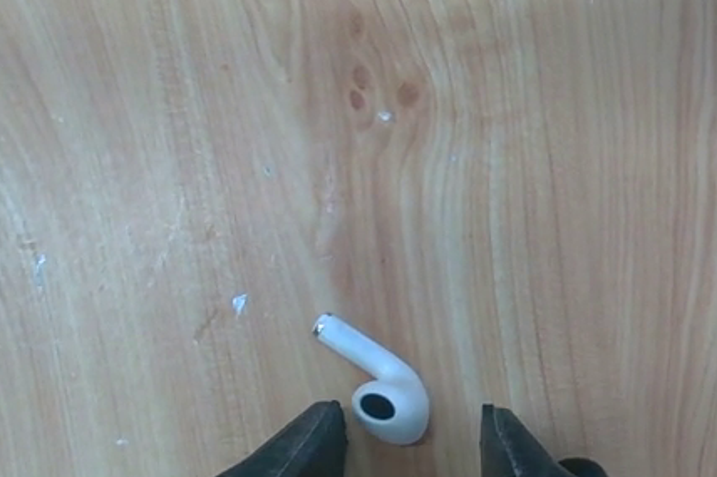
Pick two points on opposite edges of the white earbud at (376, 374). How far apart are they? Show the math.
Actual span: about 2.8 cm
Edge pixels: (351, 326), (412, 442)
Apparent span = sqrt((412 - 351)^2 + (442 - 326)^2) = 131 px
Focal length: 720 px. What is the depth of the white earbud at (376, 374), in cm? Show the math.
Distance = focal length * actual span / apparent span = 720 * 2.8 / 131 = 15.4 cm
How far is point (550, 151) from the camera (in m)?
0.164
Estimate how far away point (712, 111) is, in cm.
17.1
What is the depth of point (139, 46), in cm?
14.9
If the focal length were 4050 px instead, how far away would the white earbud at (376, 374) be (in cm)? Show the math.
Distance = focal length * actual span / apparent span = 4050 * 2.8 / 131 = 86.6 cm
